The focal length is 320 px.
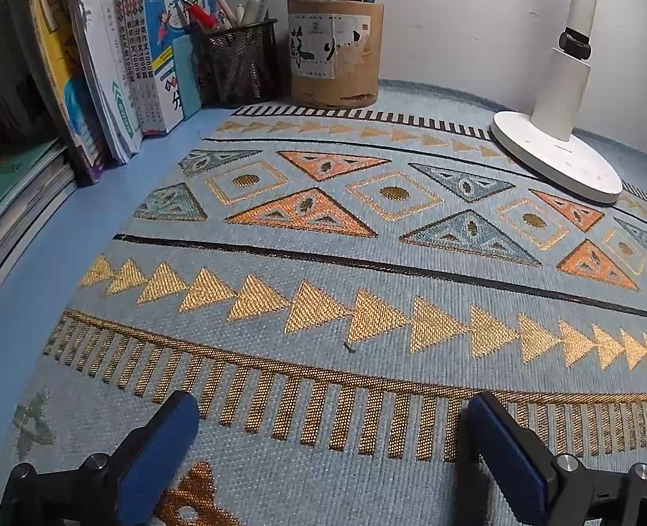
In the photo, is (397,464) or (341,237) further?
(341,237)

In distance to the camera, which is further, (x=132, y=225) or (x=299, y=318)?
(x=132, y=225)

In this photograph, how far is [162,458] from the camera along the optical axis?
7.3cm

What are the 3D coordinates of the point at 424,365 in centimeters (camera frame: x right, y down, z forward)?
(4.1, 4.0, 11.8)

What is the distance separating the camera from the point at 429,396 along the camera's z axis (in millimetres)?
109

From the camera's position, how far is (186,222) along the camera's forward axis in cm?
18.3

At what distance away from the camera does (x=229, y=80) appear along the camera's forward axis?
307 millimetres

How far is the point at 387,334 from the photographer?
128 mm

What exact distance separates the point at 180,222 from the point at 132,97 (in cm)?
19.6

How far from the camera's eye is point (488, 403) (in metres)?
0.090

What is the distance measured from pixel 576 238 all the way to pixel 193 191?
27.1 centimetres

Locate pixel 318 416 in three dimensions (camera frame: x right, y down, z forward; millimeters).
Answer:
(-2, 55, 105)

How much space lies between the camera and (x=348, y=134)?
0.258 meters

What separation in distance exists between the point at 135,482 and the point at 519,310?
0.553 ft

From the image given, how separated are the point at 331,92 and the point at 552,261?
24.8cm

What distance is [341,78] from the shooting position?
0.901 ft

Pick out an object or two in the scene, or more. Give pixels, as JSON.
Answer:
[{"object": "black mesh cup", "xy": [240, 65]}]

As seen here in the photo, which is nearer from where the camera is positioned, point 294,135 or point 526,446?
point 526,446
